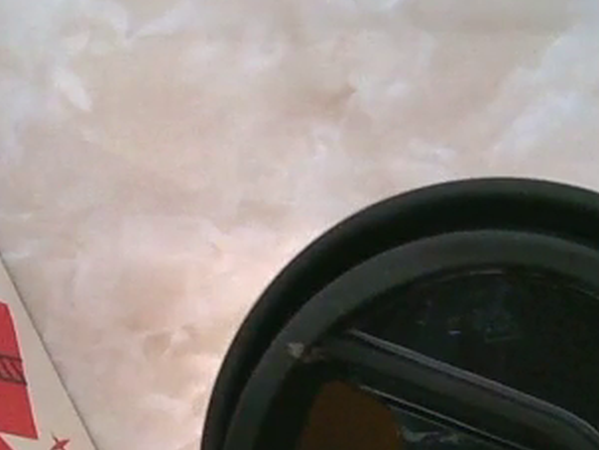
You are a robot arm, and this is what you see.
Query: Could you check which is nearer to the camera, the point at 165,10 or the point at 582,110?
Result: point at 582,110
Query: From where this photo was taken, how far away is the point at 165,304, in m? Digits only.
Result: 0.245
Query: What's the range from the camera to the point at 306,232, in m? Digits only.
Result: 0.235
